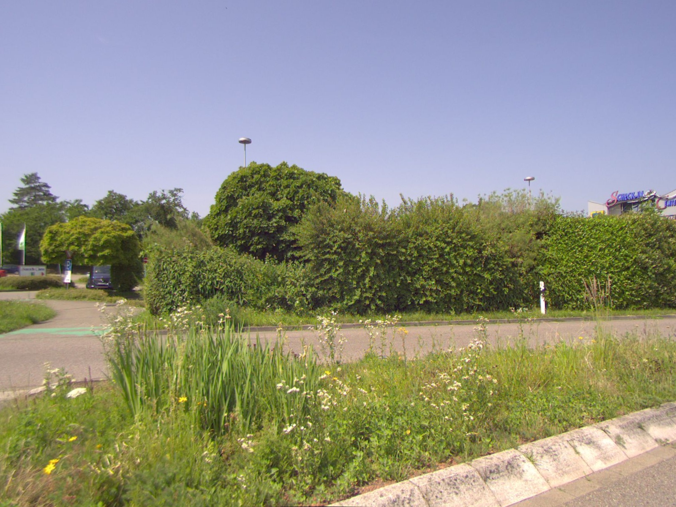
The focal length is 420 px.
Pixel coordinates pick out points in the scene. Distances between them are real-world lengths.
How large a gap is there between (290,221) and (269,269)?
283 cm

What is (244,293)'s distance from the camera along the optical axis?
11.5 m

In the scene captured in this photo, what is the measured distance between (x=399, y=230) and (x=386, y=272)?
125 centimetres

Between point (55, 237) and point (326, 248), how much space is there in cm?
1733

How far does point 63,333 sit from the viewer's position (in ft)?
30.3

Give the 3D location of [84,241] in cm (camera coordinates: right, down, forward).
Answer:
(-1350, -60, 2166)

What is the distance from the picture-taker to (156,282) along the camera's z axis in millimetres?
11580

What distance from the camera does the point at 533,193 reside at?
16.3 m

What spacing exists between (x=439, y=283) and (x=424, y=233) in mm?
1567

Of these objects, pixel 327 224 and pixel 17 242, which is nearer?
pixel 327 224

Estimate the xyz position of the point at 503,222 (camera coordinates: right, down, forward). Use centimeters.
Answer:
(615, -109, 1572)

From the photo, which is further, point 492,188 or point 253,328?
point 492,188

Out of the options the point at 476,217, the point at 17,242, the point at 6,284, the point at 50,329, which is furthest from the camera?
the point at 17,242

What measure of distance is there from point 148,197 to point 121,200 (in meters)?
8.08

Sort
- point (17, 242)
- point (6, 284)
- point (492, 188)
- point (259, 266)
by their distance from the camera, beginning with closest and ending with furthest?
point (259, 266) < point (492, 188) < point (6, 284) < point (17, 242)

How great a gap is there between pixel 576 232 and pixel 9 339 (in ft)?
56.2

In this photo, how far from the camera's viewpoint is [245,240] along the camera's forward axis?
13961mm

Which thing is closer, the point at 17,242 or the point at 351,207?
the point at 351,207

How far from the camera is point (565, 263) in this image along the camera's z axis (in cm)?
1492

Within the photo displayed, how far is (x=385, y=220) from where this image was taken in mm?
11922

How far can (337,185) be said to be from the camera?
1636cm

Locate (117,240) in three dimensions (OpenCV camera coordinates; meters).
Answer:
(-12.28, -0.71, 22.70)

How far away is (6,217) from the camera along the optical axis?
67.5 metres
